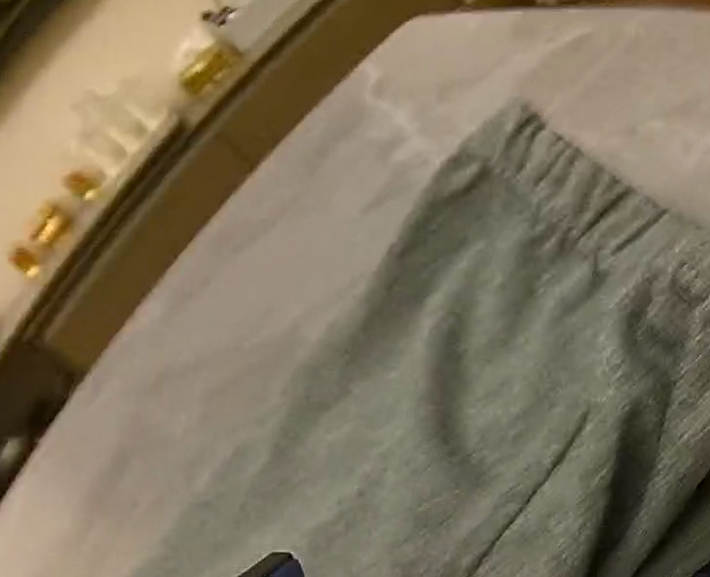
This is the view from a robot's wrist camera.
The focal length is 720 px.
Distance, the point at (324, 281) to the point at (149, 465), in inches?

Straight line: 5.9 in.

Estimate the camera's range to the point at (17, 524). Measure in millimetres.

Depth: 555 mm.

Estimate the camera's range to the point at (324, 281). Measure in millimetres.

It's about 387 mm away.

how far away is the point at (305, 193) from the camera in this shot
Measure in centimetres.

The camera is 50.2 cm from the point at (305, 193).

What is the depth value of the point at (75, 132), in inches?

About 67.2 in from the camera.

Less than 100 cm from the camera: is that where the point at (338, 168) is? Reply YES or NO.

YES.

